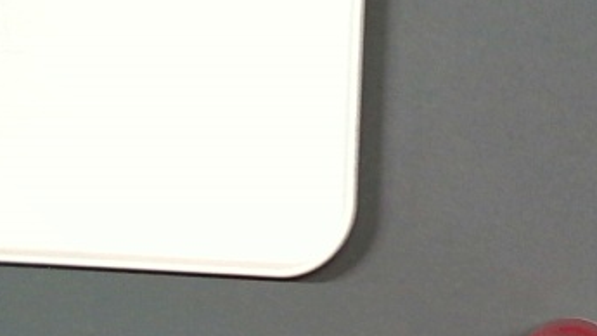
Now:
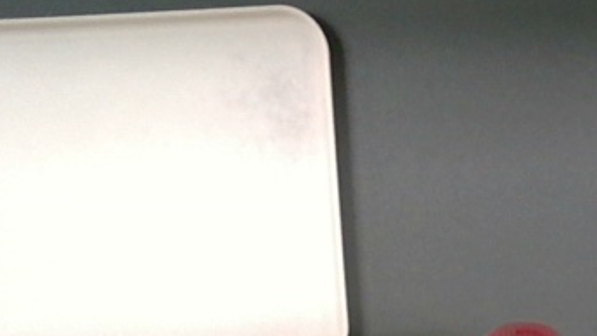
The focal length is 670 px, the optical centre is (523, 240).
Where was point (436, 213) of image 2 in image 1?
[517, 33]
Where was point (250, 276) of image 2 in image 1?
[215, 115]
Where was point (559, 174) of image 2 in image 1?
out of view
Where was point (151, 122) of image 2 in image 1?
out of view
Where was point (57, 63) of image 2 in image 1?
out of view
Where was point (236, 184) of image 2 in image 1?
out of view
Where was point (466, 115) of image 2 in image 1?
out of view
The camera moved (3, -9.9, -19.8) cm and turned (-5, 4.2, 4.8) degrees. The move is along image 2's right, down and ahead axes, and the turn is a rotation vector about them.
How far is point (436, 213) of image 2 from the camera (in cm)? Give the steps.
Same point in image 1: (517, 33)
Lens distortion: small
With the camera's turn undone = (517, 33) rotated by (5, -4.2, -4.8) degrees = (446, -31)
Parallax in y = -31 - 213 = -244 px
Pixels from centre = -31 - 240 = -271 px
Depth = (focal length * move down - pixels from centre * move ahead) / parallax = (670 * (-9.9) - (-271) * (-19.8)) / (-244) = (-6633 - 5365.8) / (-244) = -11998.8 / (-244) = 49.2 cm
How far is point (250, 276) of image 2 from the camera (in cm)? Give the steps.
Same point in image 1: (215, 115)
Lens distortion: small
With the camera's turn undone = (215, 115) rotated by (5, -4.2, -4.8) degrees = (134, 77)
Parallax in y = 77 - 276 = -199 px
Pixels from centre = 77 - 240 = -163 px
Depth = (focal length * move down - pixels from centre * move ahead) / parallax = (670 * (-9.9) - (-163) * (-19.8)) / (-199) = (-6633 - 3227.4) / (-199) = -9860.4 / (-199) = 49.5 cm
